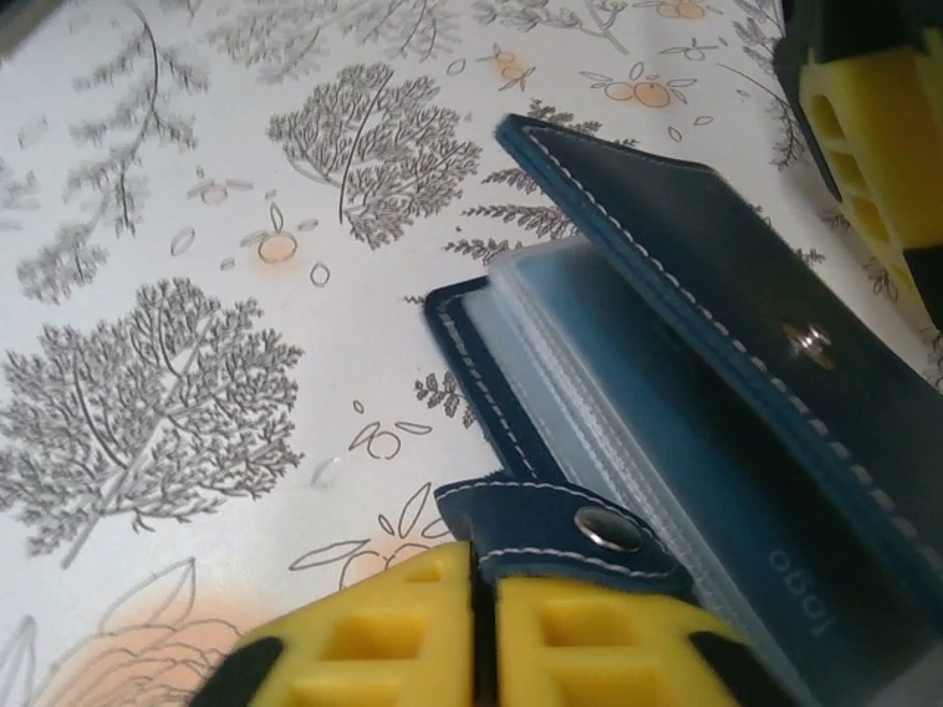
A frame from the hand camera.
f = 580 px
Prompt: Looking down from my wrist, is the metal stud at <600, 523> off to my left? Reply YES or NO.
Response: NO

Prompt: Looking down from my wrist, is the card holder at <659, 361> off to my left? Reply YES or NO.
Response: NO

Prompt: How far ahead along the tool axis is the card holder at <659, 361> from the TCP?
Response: 1.0in

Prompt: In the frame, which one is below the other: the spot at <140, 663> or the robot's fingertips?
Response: the spot at <140, 663>

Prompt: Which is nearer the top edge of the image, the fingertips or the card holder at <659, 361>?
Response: the card holder at <659, 361>

